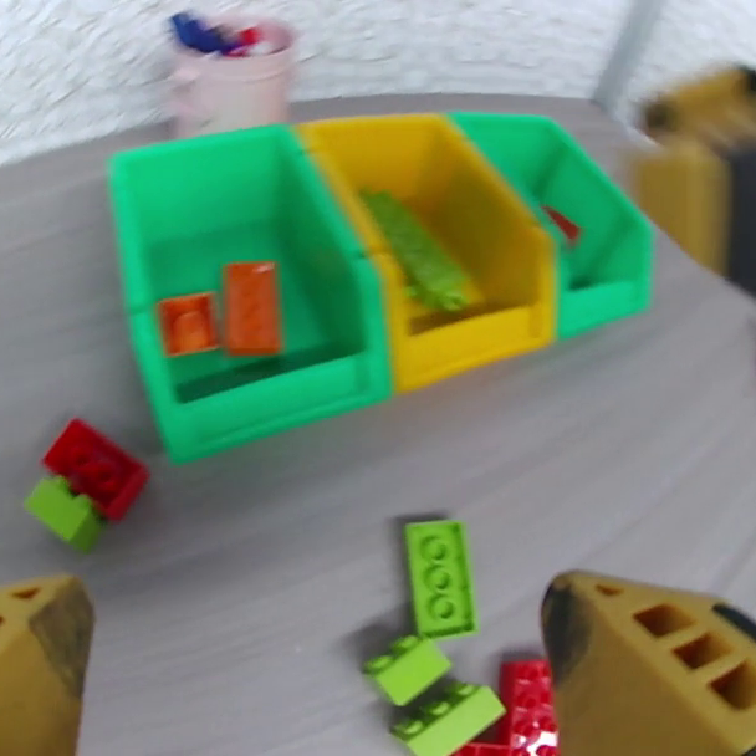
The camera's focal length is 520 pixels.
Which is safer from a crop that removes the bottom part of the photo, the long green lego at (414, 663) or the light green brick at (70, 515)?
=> the light green brick
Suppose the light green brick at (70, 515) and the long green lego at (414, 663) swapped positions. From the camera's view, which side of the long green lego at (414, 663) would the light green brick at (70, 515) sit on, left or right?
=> right
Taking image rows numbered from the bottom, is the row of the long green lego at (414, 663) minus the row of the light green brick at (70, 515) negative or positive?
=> negative
